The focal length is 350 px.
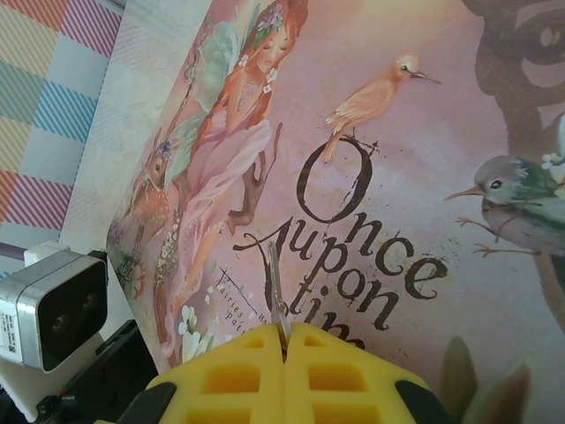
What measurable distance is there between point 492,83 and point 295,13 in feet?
0.277

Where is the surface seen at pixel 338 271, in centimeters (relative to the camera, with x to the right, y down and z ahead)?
(1.7, 1.6, 9.7)

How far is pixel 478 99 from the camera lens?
80 millimetres

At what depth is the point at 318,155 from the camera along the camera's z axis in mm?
111

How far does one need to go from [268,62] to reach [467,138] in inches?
3.42

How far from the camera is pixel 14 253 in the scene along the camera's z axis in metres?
0.618

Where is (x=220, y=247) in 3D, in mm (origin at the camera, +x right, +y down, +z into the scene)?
(-23, 14, 138)

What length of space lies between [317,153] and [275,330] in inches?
2.23

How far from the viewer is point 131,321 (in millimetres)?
221

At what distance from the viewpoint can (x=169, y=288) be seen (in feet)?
0.515

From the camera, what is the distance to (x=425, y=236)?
8.2cm

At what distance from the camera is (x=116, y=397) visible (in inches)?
7.21

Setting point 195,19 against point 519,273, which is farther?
point 195,19

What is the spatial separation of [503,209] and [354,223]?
36 mm

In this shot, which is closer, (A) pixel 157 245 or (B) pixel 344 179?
(B) pixel 344 179

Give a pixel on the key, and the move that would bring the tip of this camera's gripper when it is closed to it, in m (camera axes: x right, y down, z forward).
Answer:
(277, 287), offset (-0.002, -0.011, 0.019)

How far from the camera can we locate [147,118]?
0.435 meters

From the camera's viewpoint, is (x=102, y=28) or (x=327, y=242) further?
(x=102, y=28)
